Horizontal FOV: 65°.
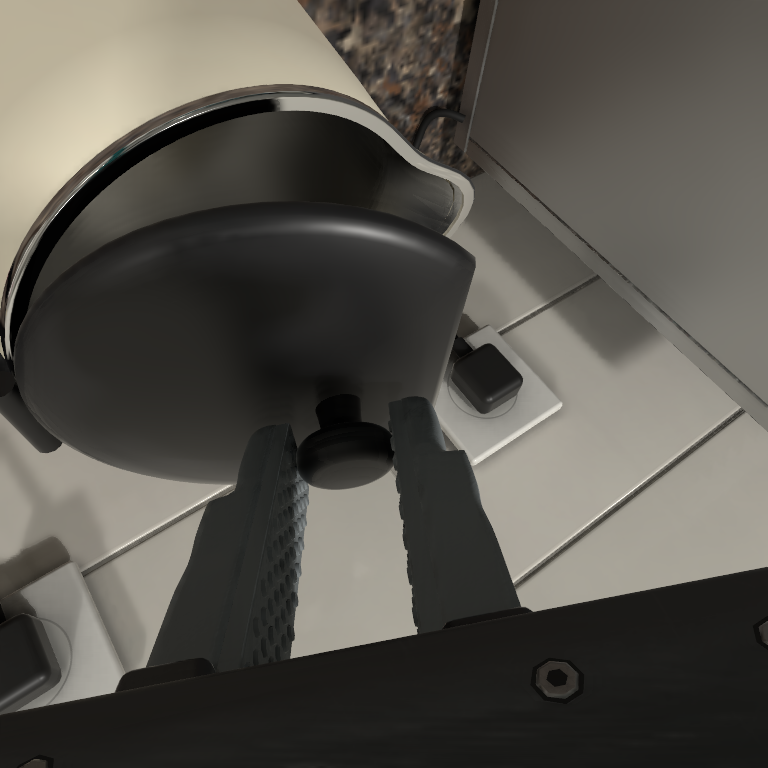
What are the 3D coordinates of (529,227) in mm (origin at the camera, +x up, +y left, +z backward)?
(139, -129, -535)

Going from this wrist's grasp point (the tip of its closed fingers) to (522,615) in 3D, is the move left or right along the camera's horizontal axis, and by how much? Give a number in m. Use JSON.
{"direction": "right", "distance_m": 0.024}

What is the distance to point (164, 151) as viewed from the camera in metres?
0.298

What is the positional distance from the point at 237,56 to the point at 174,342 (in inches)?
2.42

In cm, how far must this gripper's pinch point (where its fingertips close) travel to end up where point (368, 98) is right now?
8.9

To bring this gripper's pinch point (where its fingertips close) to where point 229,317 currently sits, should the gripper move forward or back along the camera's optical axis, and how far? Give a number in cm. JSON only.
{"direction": "back", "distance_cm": 3.5}

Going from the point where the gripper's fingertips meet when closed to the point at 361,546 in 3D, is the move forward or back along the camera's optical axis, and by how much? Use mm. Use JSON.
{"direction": "forward", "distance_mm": 228}

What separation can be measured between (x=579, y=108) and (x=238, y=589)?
368 mm

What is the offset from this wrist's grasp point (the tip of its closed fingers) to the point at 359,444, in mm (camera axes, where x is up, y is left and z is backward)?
(2, -4, 18)

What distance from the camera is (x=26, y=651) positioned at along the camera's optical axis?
0.991 ft

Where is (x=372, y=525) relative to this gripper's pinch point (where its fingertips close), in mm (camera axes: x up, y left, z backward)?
(-75, -2, -236)

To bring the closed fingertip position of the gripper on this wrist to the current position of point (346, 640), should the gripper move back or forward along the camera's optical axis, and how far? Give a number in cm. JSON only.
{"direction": "forward", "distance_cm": 20.0}

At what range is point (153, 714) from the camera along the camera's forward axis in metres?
0.061

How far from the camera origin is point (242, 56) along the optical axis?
0.126 meters

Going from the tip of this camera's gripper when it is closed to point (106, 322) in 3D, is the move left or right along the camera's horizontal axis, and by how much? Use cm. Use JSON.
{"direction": "left", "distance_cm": 4.3}

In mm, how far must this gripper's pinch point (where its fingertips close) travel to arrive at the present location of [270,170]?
154

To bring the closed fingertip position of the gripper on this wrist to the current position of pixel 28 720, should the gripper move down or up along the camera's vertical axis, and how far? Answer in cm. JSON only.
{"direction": "down", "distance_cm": 2.0}

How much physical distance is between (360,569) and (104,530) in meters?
0.161

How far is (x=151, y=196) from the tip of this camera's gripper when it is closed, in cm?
19.6

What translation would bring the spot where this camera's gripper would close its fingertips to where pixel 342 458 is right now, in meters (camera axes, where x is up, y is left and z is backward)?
(-0.001, 0.000, 0.018)
